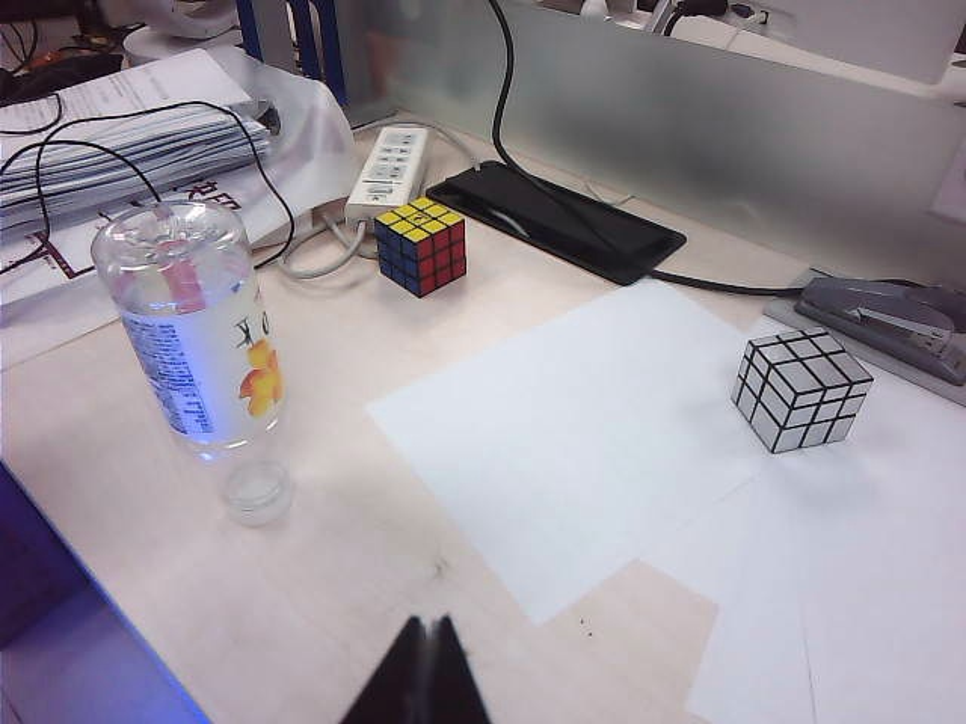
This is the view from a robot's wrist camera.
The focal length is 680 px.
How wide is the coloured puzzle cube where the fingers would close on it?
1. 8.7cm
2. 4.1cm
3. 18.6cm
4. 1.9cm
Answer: 1.
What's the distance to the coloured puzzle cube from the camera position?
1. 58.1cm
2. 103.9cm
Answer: 1.
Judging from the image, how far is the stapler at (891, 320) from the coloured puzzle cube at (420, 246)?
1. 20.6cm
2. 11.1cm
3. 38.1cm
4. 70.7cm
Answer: 3.
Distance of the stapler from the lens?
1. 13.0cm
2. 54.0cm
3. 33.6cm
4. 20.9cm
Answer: 2.
